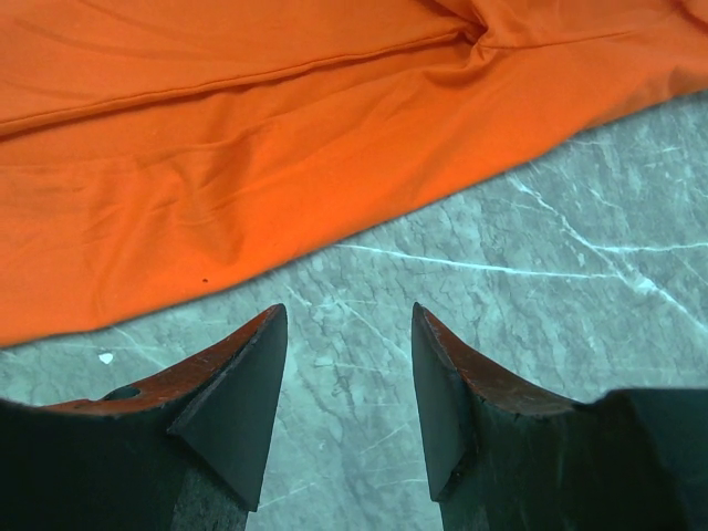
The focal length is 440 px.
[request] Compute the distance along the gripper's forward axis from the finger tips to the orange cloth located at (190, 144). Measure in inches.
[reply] 5.6 inches.
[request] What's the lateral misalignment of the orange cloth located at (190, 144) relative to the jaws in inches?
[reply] Left 3.9 inches.
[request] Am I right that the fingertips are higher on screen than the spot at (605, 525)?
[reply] Yes.
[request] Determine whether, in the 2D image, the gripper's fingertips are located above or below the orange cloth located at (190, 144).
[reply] Below.
